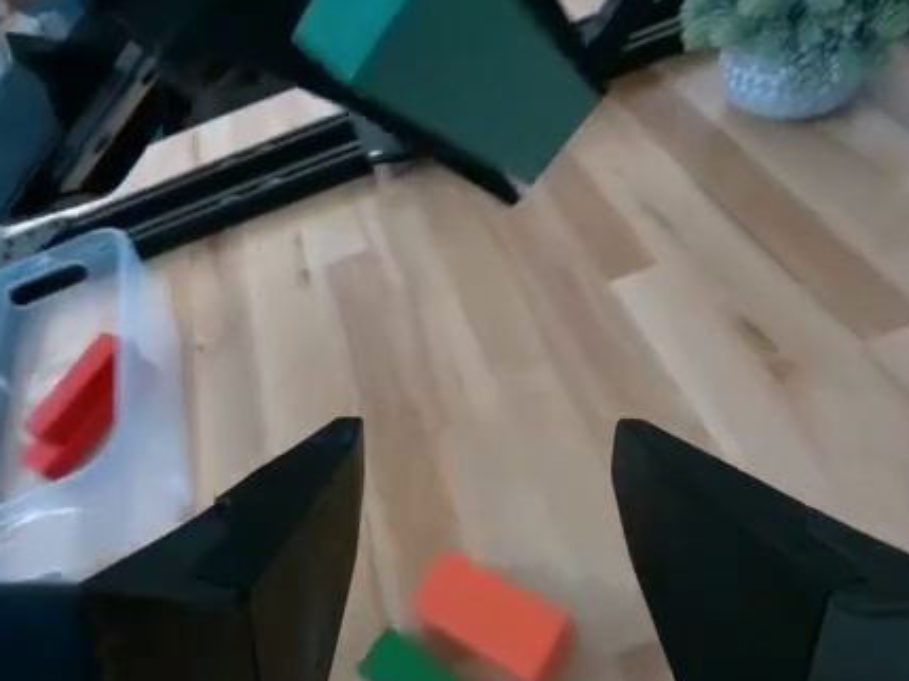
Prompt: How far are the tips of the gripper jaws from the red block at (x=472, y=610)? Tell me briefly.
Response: About 195 mm.

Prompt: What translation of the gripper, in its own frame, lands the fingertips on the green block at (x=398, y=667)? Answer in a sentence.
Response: The gripper should go 27 mm to the left, 175 mm down and 125 mm forward.

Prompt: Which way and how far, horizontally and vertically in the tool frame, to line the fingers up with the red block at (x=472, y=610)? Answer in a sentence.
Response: To line the gripper up with the red block at (x=472, y=610) in its own frame, it should move 4 mm to the right and 147 mm down.

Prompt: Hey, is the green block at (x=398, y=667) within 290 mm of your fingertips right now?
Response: Yes.

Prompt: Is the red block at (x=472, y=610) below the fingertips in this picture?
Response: Yes.

